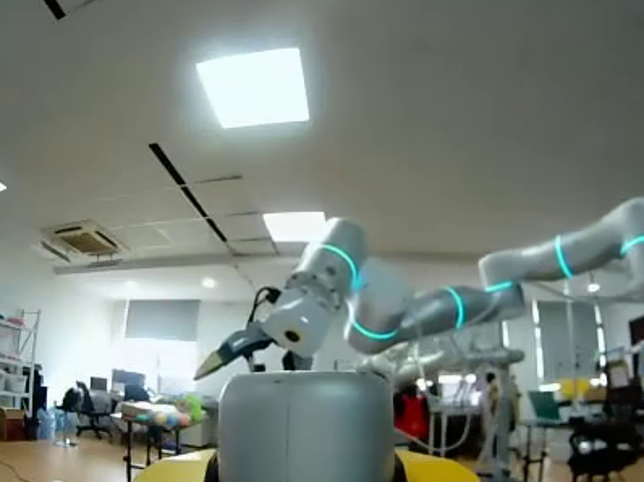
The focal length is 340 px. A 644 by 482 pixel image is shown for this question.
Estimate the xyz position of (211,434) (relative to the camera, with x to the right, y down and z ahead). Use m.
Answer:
(-1.623, 2.743, 4.189)

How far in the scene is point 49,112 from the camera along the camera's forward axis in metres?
1.73

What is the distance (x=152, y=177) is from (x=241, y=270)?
211.5 cm

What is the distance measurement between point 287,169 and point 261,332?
2.35 metres

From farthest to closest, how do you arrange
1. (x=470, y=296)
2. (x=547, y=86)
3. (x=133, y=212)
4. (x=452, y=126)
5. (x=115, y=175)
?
1. (x=133, y=212)
2. (x=115, y=175)
3. (x=452, y=126)
4. (x=547, y=86)
5. (x=470, y=296)

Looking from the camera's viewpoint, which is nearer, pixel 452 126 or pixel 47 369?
pixel 452 126

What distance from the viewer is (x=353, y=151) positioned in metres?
2.51

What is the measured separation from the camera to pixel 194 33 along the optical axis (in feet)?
4.96

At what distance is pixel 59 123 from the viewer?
1.85m

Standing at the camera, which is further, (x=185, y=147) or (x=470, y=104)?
(x=185, y=147)

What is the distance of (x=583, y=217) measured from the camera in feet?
9.75

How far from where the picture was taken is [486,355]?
5.755 feet

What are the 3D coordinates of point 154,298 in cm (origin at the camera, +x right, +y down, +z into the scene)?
(-272.5, 84.7, 505.1)

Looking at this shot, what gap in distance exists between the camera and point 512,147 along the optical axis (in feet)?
7.51

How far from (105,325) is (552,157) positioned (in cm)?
665.3

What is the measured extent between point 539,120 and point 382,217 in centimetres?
182.0

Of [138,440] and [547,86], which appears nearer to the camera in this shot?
[547,86]

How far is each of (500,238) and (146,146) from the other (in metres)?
3.66

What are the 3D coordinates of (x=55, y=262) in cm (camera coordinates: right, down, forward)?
(-407.2, 11.4, 411.7)

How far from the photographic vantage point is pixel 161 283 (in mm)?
4749

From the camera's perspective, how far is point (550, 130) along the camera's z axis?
6.623ft

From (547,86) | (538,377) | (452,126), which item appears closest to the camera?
(547,86)

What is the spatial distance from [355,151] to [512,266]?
1939 mm
